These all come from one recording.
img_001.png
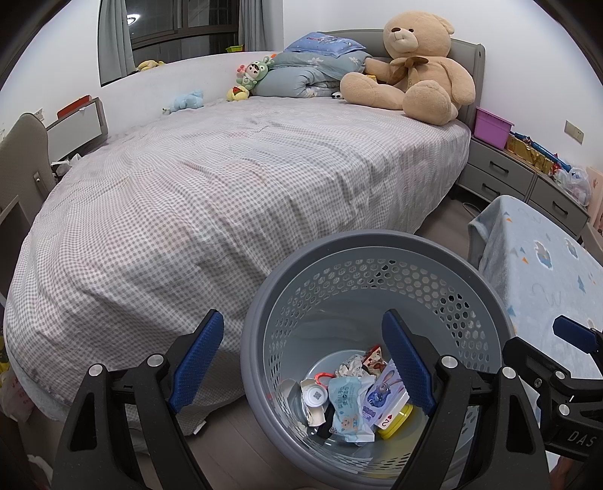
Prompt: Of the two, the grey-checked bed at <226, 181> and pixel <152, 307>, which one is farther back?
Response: grey-checked bed at <226, 181>

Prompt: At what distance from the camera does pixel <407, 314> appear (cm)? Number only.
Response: 30.3

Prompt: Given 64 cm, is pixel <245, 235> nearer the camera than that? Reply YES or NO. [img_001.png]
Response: YES

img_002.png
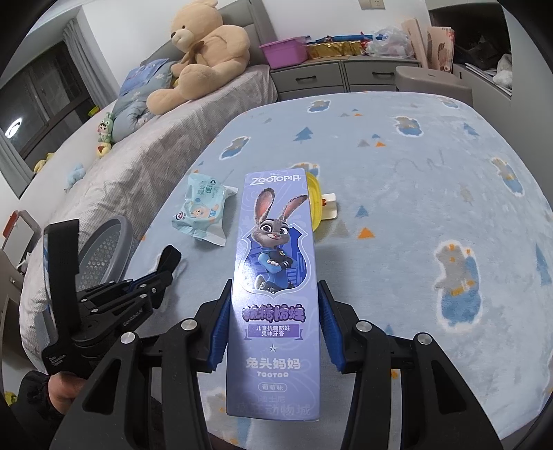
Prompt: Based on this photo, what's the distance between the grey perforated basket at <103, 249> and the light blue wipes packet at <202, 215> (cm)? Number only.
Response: 39.6

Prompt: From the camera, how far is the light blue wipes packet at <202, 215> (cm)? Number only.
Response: 24.6

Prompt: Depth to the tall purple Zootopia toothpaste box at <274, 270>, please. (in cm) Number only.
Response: 10.5

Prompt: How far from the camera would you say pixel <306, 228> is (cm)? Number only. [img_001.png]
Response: 32.2

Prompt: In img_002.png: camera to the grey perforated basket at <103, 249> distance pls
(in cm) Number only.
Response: 40.9

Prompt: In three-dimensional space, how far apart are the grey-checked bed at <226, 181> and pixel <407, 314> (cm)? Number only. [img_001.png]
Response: 30.5

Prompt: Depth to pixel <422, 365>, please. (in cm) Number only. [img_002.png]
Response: 4.9

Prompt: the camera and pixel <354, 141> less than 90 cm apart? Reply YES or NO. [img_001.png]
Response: YES

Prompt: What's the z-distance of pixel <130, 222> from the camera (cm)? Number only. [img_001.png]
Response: 21.4

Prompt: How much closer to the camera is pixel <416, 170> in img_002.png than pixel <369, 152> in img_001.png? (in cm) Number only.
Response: 16.2

